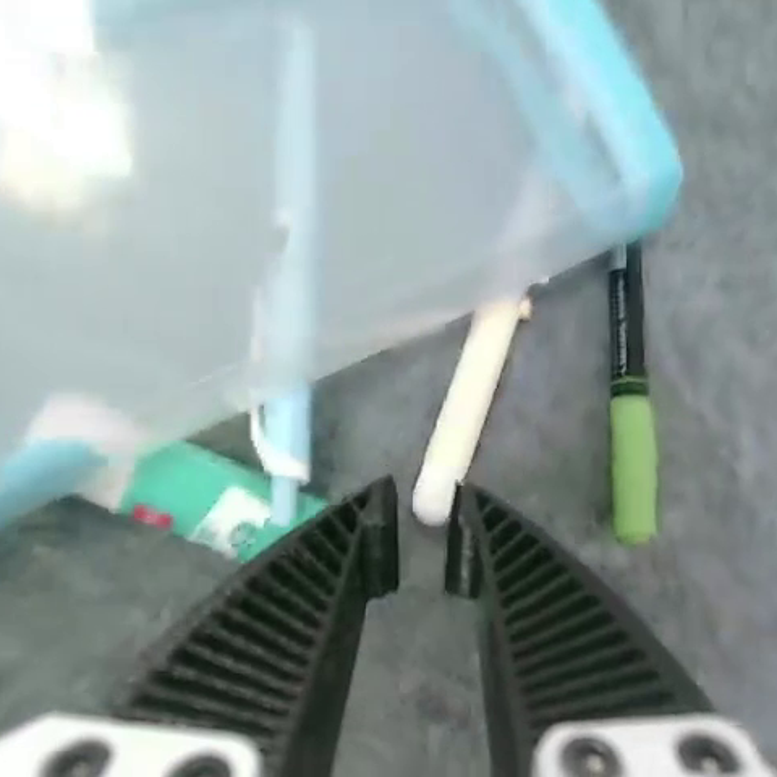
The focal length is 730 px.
Query: For the quickest grab of the green eraser, should the gripper parked at the right or left edge of the picture be used?
Result: left
Query: If the camera pans left, does the green eraser leave the frame earlier or later than whatever is at the centre right now?
Result: later
Query: Which direction word would guide someone correctly about where the cream pen @ (470, 397) is relative to the pale blue pen @ (295, 243), right or left?
Result: right
Query: Is it untrue that the pale blue pen @ (295, 243) is not right of the cream pen @ (470, 397)?
Result: no
